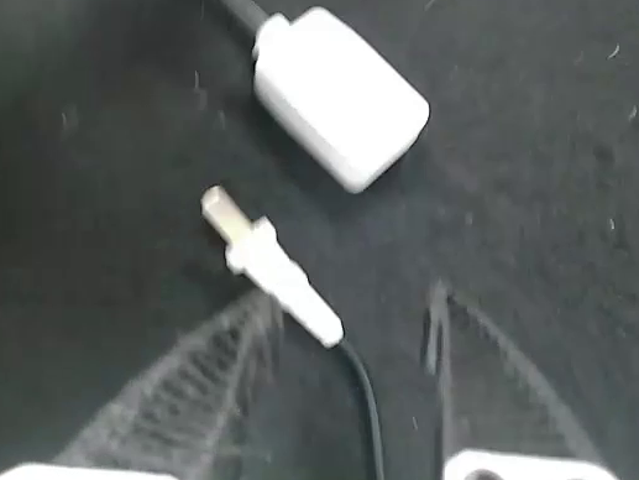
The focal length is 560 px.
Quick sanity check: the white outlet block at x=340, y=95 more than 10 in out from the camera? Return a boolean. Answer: false
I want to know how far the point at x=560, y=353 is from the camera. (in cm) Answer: 17.5 cm or so.
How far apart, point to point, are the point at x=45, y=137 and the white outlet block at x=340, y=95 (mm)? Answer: My estimate is 83 mm.
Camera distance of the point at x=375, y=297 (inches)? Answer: I'd say 6.6 in.
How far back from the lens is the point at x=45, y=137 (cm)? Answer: About 15.8 cm from the camera.
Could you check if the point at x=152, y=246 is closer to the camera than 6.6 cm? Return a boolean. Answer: false
